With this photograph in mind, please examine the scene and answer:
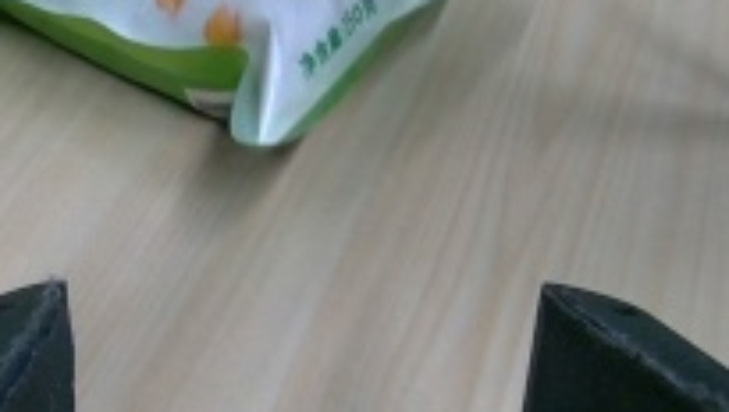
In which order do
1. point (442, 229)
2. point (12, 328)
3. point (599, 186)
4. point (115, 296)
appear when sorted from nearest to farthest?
point (12, 328) < point (115, 296) < point (442, 229) < point (599, 186)

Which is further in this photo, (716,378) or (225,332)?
(225,332)

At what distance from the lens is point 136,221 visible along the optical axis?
188 mm

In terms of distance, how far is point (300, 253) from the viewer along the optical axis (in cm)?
19.2

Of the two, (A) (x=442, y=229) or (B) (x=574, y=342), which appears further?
(A) (x=442, y=229)

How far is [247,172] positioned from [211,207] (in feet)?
0.052

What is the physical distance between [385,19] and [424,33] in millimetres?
47

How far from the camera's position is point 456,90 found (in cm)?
24.4

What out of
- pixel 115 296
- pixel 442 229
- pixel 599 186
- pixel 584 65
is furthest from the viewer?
pixel 584 65

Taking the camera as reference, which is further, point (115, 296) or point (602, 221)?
point (602, 221)

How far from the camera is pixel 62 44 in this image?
21.7 centimetres

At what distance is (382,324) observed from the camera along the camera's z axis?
183 millimetres

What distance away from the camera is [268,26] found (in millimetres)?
185

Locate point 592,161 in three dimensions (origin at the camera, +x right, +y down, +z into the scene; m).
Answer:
(0.063, -0.012, 0.235)

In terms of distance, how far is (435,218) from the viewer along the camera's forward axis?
0.208 meters

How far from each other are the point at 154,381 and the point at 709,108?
0.630 ft

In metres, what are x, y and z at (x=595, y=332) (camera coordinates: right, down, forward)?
(0.026, 0.015, 0.093)

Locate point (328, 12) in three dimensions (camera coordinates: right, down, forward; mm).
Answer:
(-10, -48, 198)

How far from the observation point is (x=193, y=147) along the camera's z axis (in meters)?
0.209

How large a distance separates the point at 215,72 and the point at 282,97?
2.2cm

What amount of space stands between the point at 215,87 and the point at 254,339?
66mm

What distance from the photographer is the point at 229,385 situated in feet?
0.538
